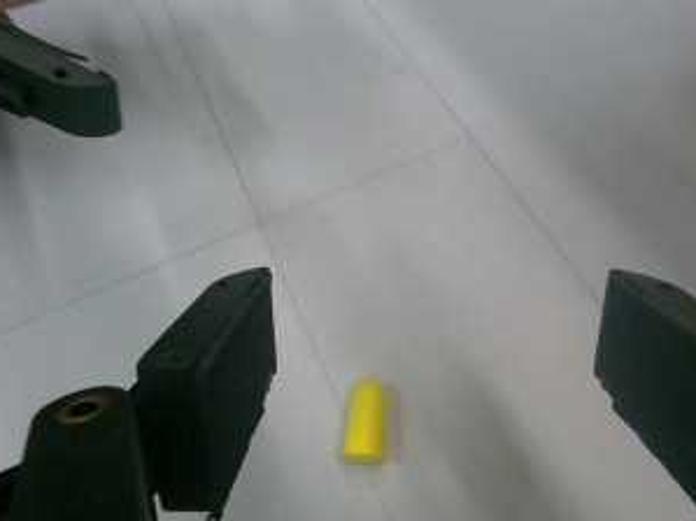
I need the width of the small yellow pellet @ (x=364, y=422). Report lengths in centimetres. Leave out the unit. 1.2
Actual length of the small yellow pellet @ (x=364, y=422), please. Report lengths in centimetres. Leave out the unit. 2.5
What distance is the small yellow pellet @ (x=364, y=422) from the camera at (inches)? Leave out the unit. 5.7
